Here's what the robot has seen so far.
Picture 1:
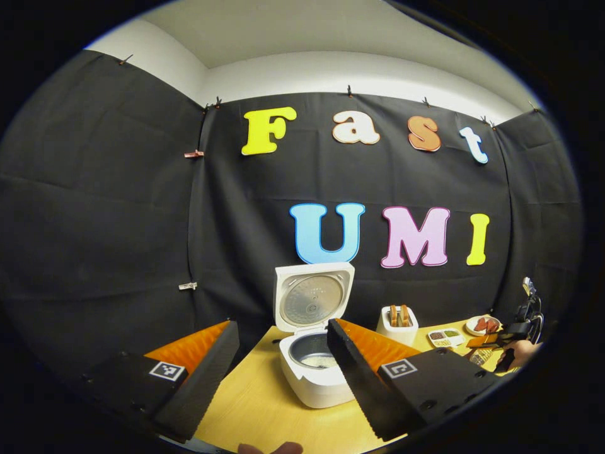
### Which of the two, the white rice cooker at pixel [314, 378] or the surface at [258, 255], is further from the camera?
surface at [258, 255]

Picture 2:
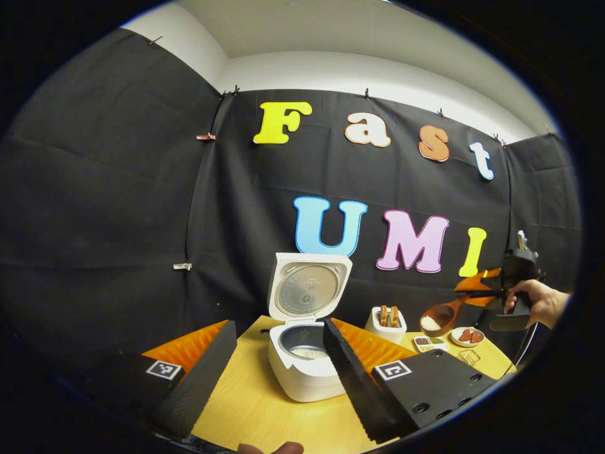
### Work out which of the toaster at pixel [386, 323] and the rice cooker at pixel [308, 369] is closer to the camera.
rice cooker

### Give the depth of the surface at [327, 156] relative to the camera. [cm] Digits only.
90.2

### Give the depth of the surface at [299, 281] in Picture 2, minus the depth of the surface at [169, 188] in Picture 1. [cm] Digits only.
-18.7

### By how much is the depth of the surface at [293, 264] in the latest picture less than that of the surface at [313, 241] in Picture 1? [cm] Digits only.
36.2

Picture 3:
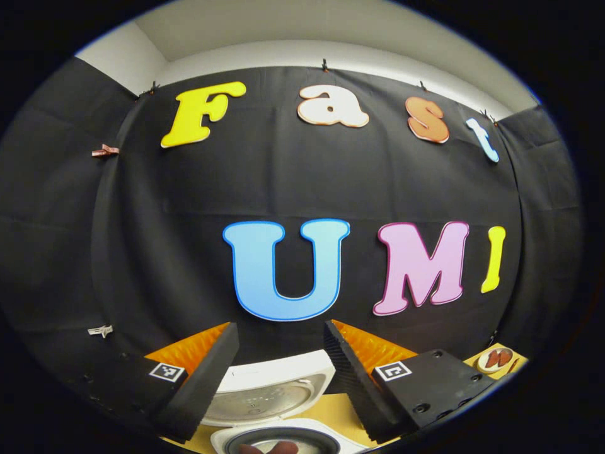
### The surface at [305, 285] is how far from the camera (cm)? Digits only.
49.8

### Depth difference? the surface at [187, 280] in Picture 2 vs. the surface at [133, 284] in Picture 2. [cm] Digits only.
31.5

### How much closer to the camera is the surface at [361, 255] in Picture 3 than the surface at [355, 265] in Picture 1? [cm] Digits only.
34.7

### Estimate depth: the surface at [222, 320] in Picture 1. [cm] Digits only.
88.4

